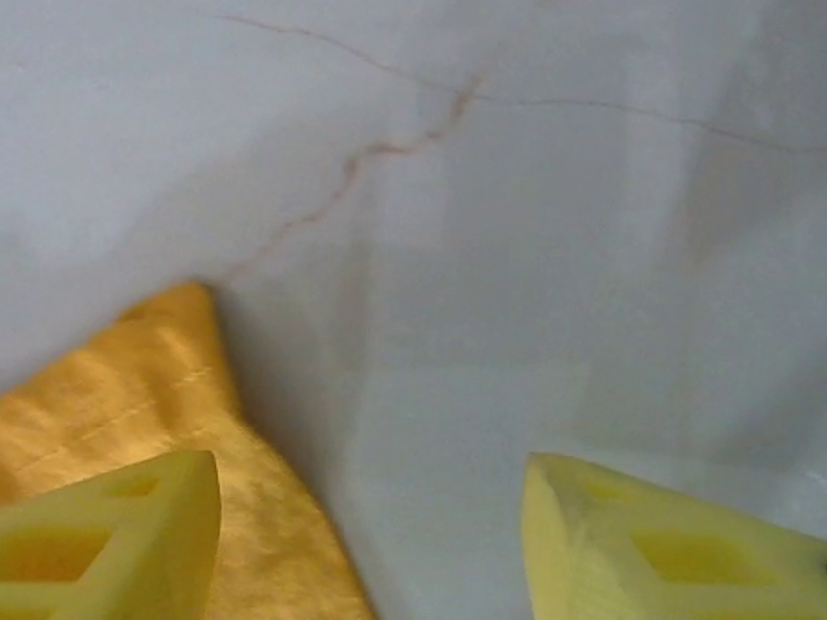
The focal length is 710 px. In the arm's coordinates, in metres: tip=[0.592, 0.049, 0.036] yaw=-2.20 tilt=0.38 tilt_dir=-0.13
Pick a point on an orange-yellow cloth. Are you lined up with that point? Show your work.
Orange-yellow cloth: at (141, 393)
Where the gripper would land: (389, 438)
Error right in the picture ≈ -0.041 m
Error up in the picture ≈ 0.005 m
Picture right, in the arm's axes = (cos(yaw), sin(yaw)) = (cos(-2.20), sin(-2.20)) = (-0.589, -0.808)
Picture up, in the arm's axes = (-sin(yaw), cos(yaw)) = (0.808, -0.589)
Move = error right × picture right + error up × picture up = -0.041 × (-0.589, -0.808) + 0.005 × (0.808, -0.589) = (0.028, 0.030) m
New position = tip + move = (0.592, 0.049) + (0.028, 0.030) = (0.620, 0.079) m
Distance to move = √(0.028² + 0.030²) = 0.041 m
Lined up (within 0.02 m)? 0.041 ≥ 0.02, so no
